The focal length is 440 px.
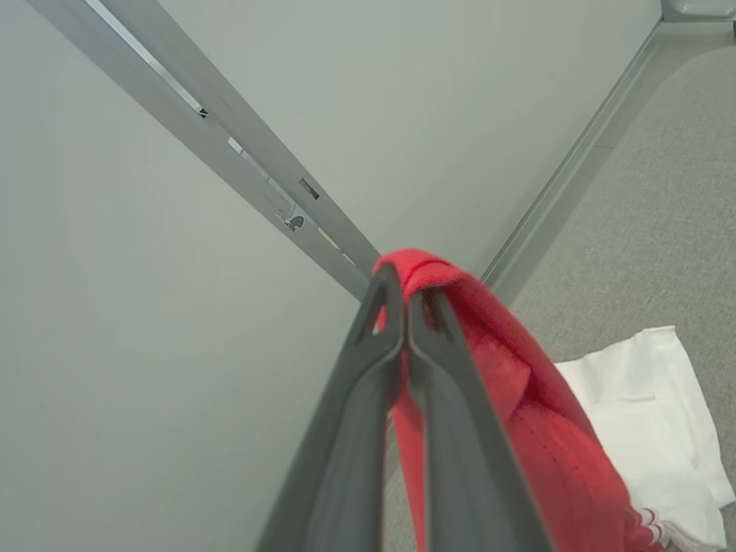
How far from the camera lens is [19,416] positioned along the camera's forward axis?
1.400ft

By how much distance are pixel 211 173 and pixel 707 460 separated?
495 millimetres

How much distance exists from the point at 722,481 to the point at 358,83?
0.516 meters

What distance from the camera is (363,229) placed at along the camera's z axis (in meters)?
0.616

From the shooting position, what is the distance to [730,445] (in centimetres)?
29.5

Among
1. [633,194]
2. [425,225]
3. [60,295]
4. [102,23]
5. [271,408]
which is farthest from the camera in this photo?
[425,225]

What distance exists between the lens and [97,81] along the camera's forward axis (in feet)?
1.242

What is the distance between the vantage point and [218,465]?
59.1 centimetres

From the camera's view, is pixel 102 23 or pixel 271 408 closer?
pixel 102 23

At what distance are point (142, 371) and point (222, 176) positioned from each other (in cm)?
22.7

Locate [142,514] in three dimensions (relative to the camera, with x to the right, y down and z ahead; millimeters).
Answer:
(-268, 284, 545)

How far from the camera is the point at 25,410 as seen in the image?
0.429m

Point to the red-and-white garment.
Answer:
(536, 431)

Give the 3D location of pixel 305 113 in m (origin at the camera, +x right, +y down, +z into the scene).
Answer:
(-0.071, -0.189, 0.506)

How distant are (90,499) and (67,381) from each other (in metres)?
0.150

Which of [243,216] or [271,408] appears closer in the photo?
[243,216]

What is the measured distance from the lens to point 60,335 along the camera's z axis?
0.427 m

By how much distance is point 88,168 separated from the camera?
39.7 centimetres
